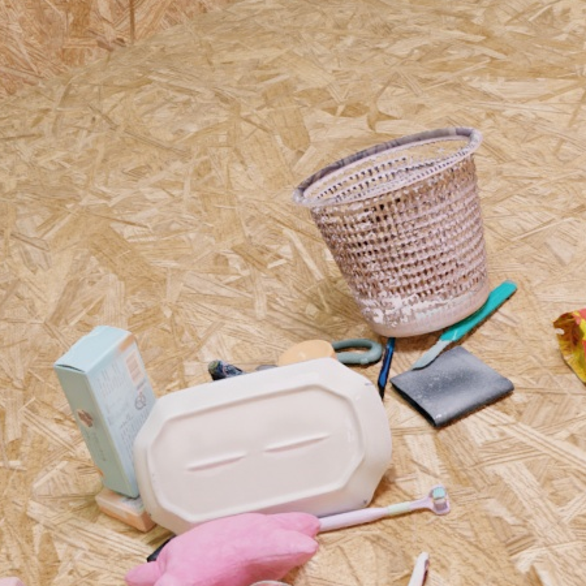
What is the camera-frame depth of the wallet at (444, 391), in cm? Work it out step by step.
Opposite edges: (389, 380), (513, 389)
Actual span across the view ~ 13.5 cm
Apparent span = sqrt((513 - 389)**2 + (389 - 380)**2) = 124 px
Focal length ~ 1190 px
Distance = focal length * actual span / apparent span = 1190 * 13.5 / 124 = 129.6 cm
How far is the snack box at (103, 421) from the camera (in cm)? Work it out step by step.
Opposite edges: (74, 343), (138, 498)
Actual span across the view ~ 17.6 cm
Apparent span = sqrt((138 - 74)**2 + (498 - 343)**2) = 168 px
Distance = focal length * actual span / apparent span = 1190 * 17.6 / 168 = 124.7 cm
